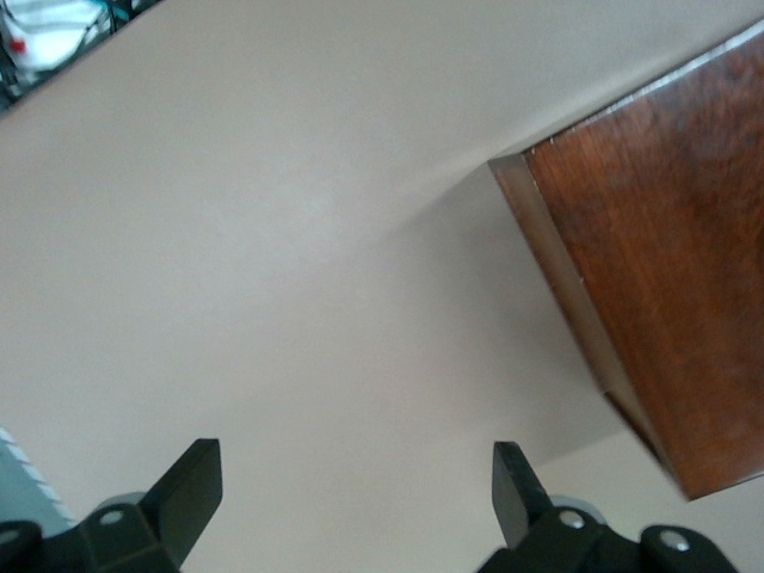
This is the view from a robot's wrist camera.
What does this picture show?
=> A brown wooden box-like object sits on a pale surface at the right, with black gripper fingers at the bottom edge.
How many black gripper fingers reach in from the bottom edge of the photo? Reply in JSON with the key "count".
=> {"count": 2}
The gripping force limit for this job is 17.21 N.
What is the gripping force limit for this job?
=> 17.21 N
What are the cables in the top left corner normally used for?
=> Carrying power or signals
How far am I from the box at (669,263), measured at the fingertips?
=> From the fingertips, the distance to the box at (669,263) comes to 0.321 m.
